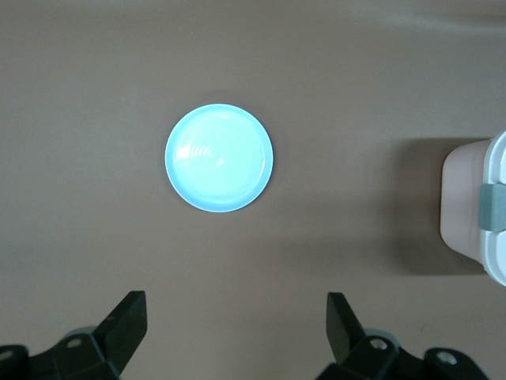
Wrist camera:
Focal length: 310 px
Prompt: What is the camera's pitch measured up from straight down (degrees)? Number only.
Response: 4

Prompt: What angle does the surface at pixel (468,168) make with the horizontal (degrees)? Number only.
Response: 79

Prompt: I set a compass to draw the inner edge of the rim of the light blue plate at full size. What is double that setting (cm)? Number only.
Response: 17.2

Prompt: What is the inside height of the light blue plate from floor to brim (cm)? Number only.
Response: 1.0

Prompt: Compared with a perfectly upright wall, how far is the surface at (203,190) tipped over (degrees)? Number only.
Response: 87

